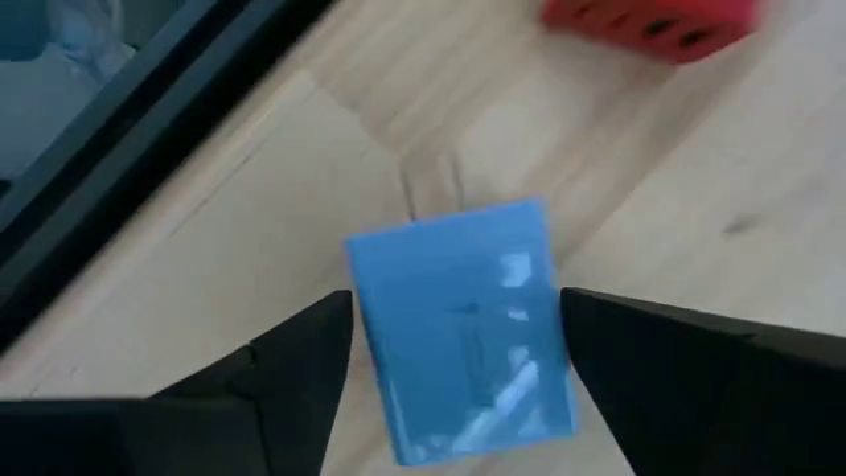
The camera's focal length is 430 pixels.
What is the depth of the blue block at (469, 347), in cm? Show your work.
True span ≈ 5.6 cm
Endpoints: (443, 216), (490, 450)
Span in pixels = sqrt((490 - 443)^2 + (450 - 216)^2) = 239 px
Distance from the camera = focal length * true span / span in pixels = 430 * 5.6 / 239 = 10.1 cm
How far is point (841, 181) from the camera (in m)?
0.12
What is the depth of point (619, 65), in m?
0.12
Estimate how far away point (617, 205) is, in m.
0.12
